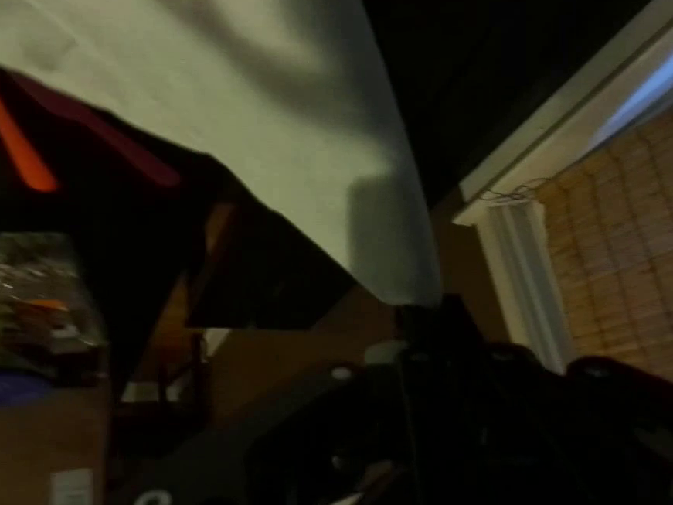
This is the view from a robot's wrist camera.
Between point column 3, row 332 and point column 10, row 119, which is further from where the shot was taken? Reply in plain English.
Point column 3, row 332 is further.
How much distance separates the camera from the dark red utensil at column 100, row 131? Give it in cm. Reply in plain English.
About 40.4 cm from the camera.
Tell me how far into the scene point column 224, row 447 sits, measured from the camera. Give it in cm. Reply in plain English.
Around 9.6 cm.
What is the distance between the dark red utensil at column 100, row 131 and point column 3, row 332, measured point to point? Give it in cm. Reply in plain English.
Roughly 19.7 cm in a straight line.
Point column 83, row 430 is how far from the camera? Give it in cm. Reply in plain English.
Roughly 64.4 cm from the viewpoint.
How far is point column 399, row 358 from where the picture was taken? Give it in cm. Reply in plain English.
Somewhere near 12.8 cm.
How far from the camera would you say point column 51, row 185 is? Give it in cm. Reply in plain English.
44.8 cm, roughly.
If you stretched a string from point column 51, row 185 straight to point column 83, row 430, how long would it be? Give it in cm. Reply in plain English.
Close to 32.9 cm.
